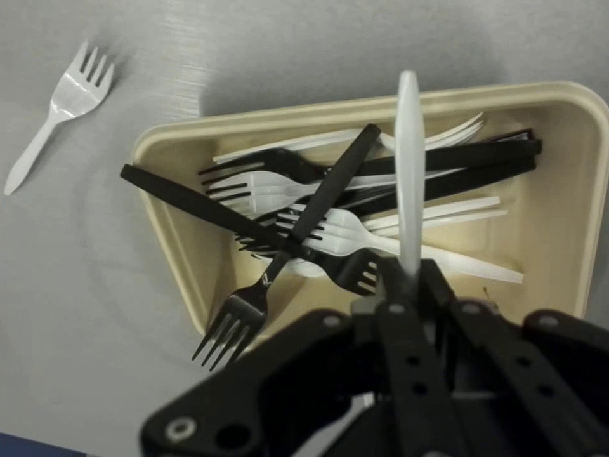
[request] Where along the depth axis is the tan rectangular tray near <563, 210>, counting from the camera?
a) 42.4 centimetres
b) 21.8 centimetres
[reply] b) 21.8 centimetres
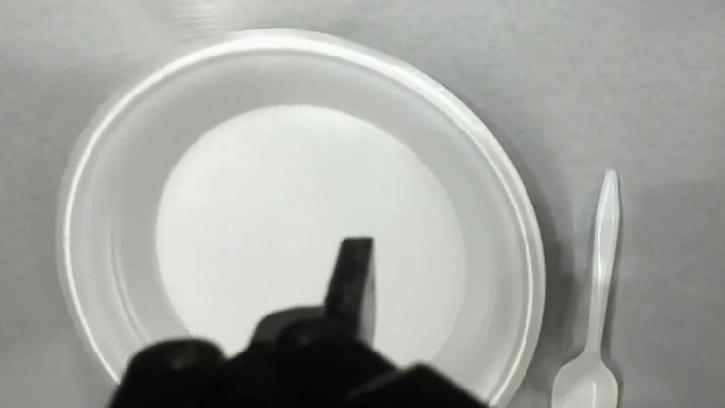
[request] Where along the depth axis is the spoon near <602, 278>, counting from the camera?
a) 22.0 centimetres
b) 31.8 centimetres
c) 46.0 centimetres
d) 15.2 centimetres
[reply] b) 31.8 centimetres
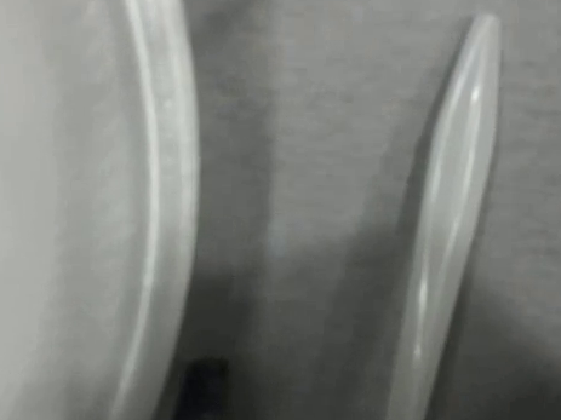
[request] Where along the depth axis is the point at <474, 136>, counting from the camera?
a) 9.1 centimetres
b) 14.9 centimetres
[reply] b) 14.9 centimetres
